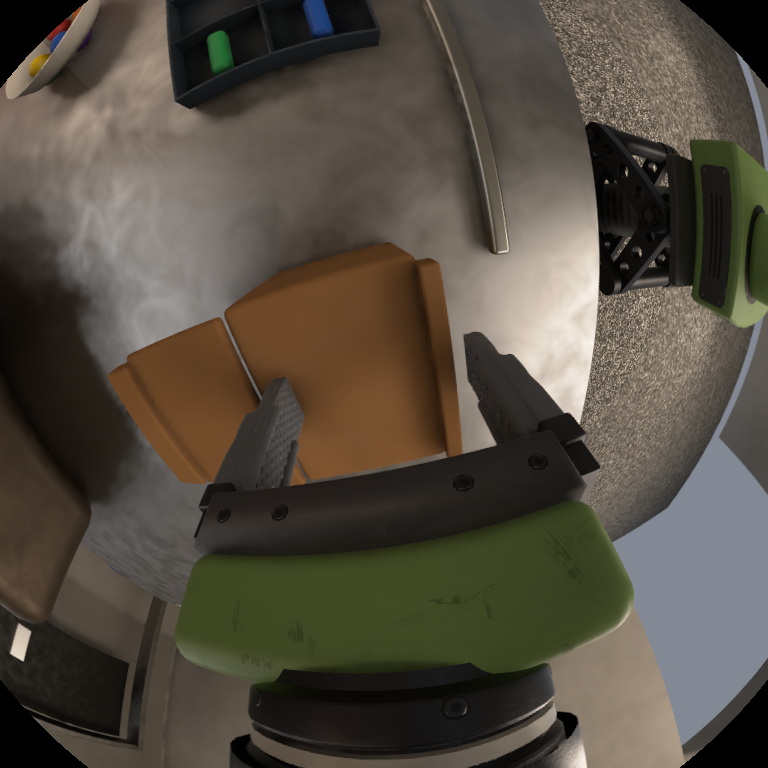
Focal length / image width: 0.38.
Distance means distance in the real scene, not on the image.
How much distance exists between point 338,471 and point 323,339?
0.313 feet

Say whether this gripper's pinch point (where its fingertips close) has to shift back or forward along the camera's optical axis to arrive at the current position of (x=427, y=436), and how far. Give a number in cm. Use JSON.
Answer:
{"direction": "forward", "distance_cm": 2.7}

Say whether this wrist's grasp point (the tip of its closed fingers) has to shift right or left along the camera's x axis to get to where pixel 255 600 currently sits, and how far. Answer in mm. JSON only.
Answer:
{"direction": "left", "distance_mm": 22}

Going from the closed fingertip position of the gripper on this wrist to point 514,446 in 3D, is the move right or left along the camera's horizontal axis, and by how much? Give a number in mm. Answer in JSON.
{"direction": "right", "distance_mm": 34}

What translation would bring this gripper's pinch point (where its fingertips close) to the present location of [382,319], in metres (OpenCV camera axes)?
(0.002, -0.028, -0.015)

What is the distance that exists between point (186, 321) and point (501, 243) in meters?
0.282

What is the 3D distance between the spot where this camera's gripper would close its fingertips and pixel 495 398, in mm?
69

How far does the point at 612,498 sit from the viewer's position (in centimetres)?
214.8

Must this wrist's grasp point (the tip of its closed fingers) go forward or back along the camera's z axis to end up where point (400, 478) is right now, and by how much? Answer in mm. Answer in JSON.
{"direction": "back", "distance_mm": 89}

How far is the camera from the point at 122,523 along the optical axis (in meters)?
0.412

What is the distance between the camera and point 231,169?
0.163m

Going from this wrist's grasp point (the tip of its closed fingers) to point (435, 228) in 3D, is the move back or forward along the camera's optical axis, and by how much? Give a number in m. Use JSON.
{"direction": "forward", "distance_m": 0.051}

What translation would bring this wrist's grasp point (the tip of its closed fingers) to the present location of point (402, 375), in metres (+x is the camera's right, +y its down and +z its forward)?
(0.013, -0.001, 0.002)

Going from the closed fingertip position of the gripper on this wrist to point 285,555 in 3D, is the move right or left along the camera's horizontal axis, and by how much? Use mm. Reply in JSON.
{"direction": "left", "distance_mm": 19}

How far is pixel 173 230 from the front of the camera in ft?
0.588

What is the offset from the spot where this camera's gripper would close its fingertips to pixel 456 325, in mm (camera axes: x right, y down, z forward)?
(67, -48, 96)

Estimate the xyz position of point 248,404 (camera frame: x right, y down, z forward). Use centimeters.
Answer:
(-7.7, 1.2, 15.3)

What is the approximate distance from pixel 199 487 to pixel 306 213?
0.376m

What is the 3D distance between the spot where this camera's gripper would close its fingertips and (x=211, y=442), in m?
0.128

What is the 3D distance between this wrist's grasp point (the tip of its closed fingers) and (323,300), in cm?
4.9
